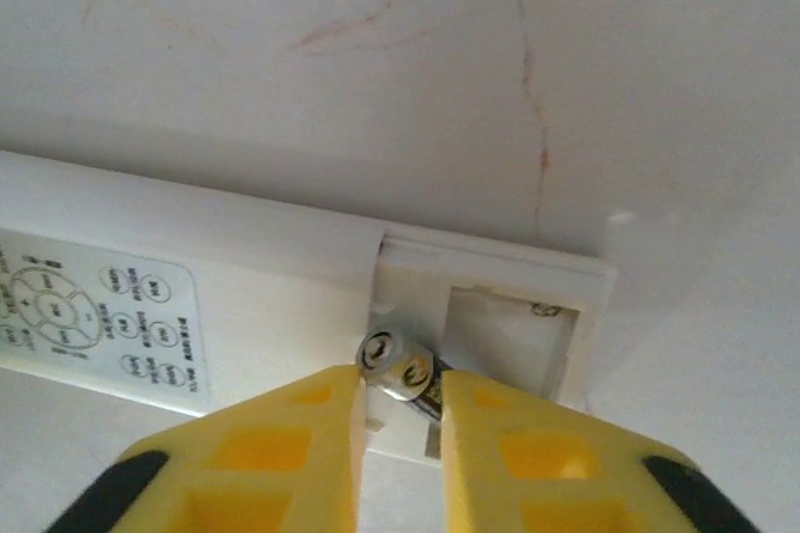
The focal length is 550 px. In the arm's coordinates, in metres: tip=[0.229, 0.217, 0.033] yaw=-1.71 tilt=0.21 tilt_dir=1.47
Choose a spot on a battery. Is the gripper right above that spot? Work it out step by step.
Battery: at (397, 364)
Spot straight below the gripper: (404, 394)
Offset right in the image ≈ -0.001 m
Offset up in the image ≈ 0.009 m
Image right, in the arm's axes = (cos(yaw), sin(yaw)) = (cos(-1.71), sin(-1.71)) = (-0.139, -0.990)
Image up, in the arm's axes = (-sin(yaw), cos(yaw)) = (0.990, -0.139)
Move = offset right × image right + offset up × image up = -0.001 × (-0.139, -0.990) + 0.009 × (0.990, -0.139) = (0.009, 0.000) m
Target = tip + move = (0.229, 0.217) + (0.009, 0.000) = (0.238, 0.217) m
Distance to move = √(0.009² + 0.000²) = 0.009 m
Lined up (within 0.02 m)? 0.009 < 0.02, so yes
